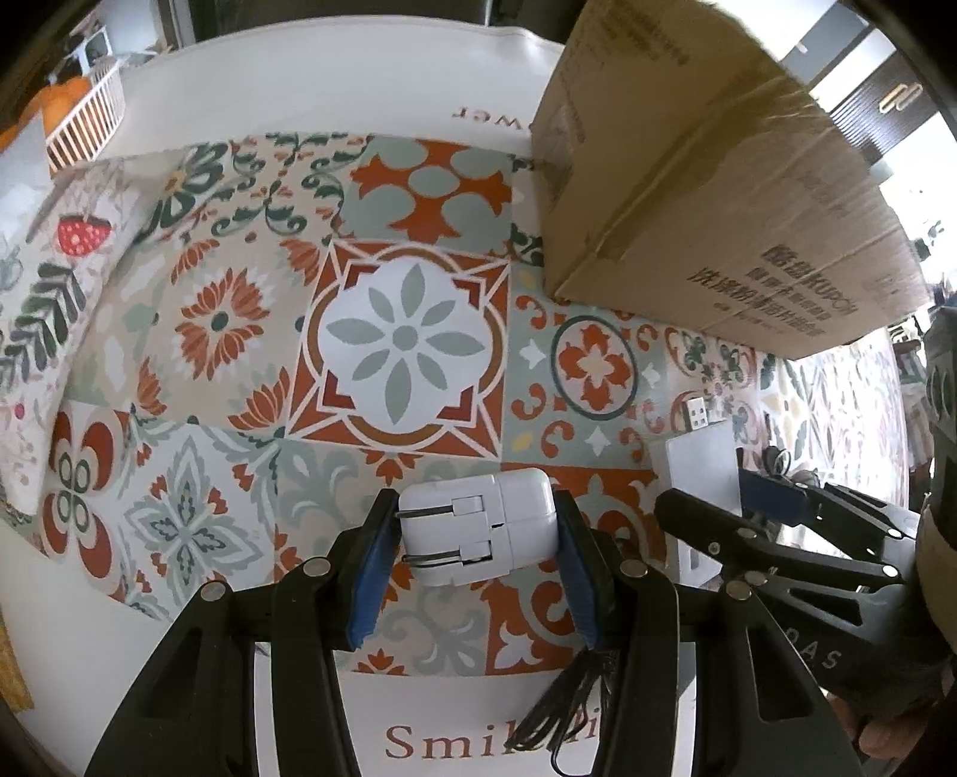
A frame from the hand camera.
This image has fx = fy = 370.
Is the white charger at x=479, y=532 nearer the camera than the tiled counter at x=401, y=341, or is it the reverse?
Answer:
The white charger
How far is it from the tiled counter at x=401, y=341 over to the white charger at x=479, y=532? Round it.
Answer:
9 cm
